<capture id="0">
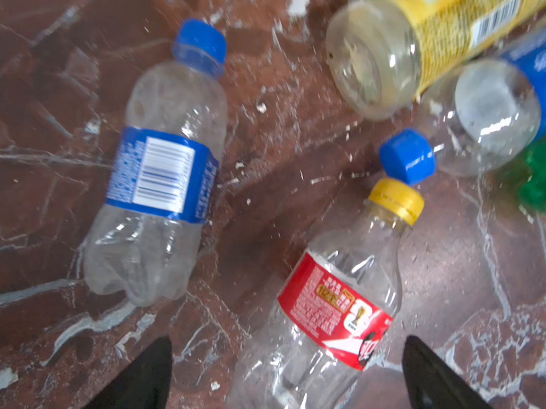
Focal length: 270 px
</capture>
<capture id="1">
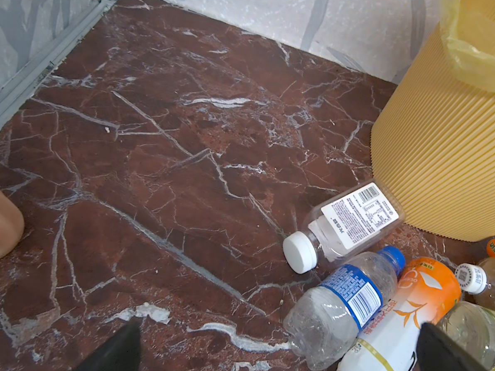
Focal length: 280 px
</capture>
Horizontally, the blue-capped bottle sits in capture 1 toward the right.
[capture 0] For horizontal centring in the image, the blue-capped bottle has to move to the right.
